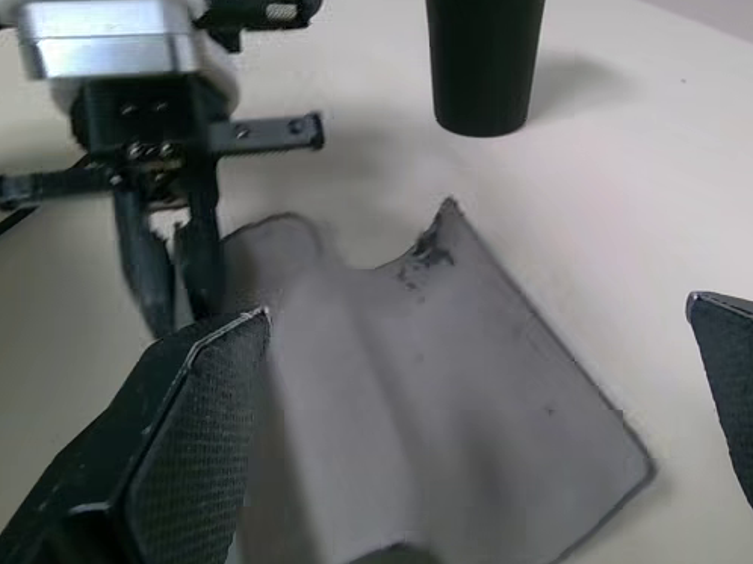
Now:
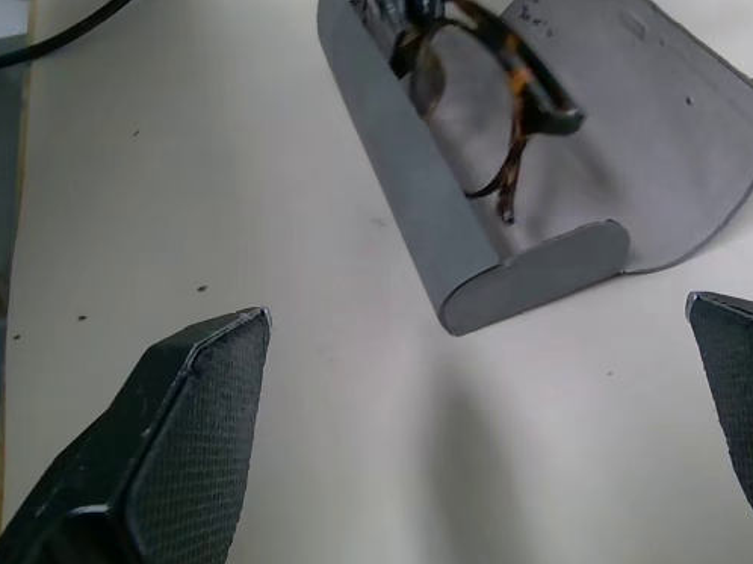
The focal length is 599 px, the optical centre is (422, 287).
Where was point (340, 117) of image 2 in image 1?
hidden
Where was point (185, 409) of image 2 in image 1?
on the gripper
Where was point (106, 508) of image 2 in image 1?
on the gripper
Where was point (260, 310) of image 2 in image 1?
on the gripper
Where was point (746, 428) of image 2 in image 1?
on the gripper
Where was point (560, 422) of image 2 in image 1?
out of view
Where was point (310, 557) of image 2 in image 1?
out of view
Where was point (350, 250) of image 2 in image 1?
hidden
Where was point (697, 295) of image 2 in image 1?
on the gripper
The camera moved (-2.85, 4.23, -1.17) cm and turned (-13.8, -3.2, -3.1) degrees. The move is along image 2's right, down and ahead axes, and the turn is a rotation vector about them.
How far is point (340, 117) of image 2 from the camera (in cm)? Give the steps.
Same point in image 1: hidden, so can't triangulate
Estimated depth ~ 23.0 cm
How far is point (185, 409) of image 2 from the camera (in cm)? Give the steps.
Same point in image 1: it moves with the camera, so can't triangulate
Estimated depth ~ 6.8 cm
